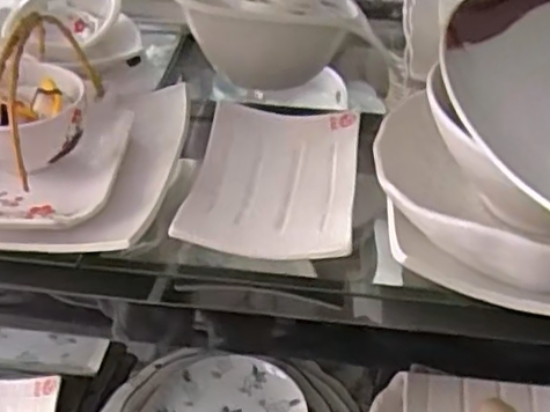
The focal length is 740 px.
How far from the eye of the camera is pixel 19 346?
0.84m

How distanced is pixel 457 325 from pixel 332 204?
157 millimetres

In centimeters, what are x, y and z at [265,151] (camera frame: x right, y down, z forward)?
(-0.9, -5.2, 72.7)

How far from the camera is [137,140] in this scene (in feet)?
2.38

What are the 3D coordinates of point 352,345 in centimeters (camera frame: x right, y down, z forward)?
(6.2, 11.3, 59.0)

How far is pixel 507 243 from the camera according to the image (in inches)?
20.61

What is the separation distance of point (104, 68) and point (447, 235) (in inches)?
18.05

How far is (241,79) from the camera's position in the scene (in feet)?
2.99

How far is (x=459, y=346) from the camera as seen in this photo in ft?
1.88

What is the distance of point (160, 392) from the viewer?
729 mm

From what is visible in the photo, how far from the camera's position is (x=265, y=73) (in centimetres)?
89.0

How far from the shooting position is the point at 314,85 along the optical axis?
1.13 meters

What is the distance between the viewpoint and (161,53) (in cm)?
101.7

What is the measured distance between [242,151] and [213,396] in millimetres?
242

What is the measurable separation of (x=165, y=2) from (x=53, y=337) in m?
0.43

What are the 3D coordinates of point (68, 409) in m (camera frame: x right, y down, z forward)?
(-0.239, 0.236, 0.835)
